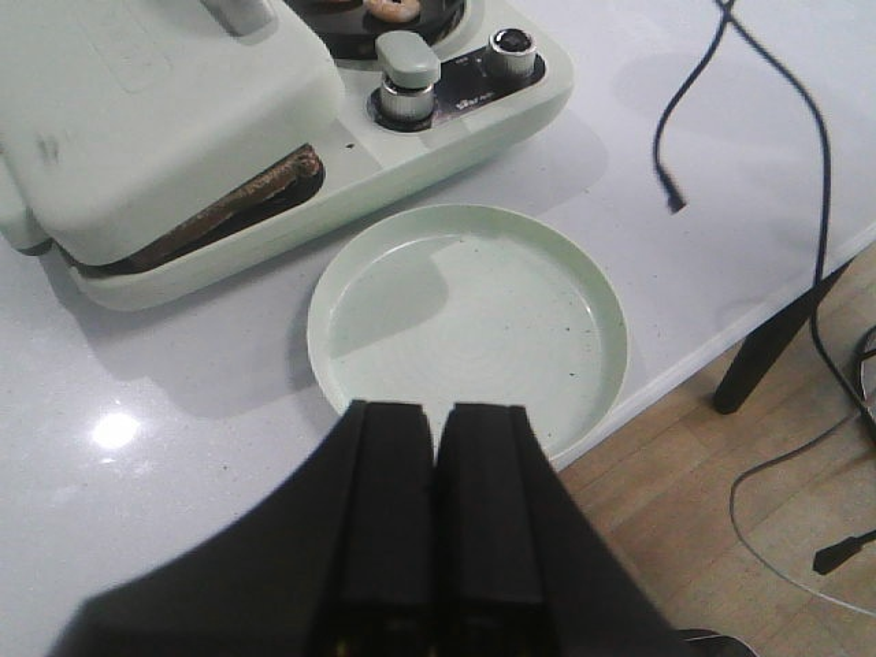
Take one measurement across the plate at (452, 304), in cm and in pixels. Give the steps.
Real size ≈ 18.4 cm
Edge pixels: (313, 294), (627, 351)
Size in the image = √((627 − 313)² + (351 − 294)²) = 319 px
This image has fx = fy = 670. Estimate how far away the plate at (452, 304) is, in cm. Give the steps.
Distance = focal length × real size / size in the image = 670 × 18.4 / 319 = 38.6 cm
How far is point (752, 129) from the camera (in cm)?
52.8
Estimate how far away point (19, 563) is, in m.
0.32
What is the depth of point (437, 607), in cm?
7.3
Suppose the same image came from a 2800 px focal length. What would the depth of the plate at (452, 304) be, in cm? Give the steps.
Distance = focal length × real size / size in the image = 2800 × 18.4 / 319 = 161.5 cm
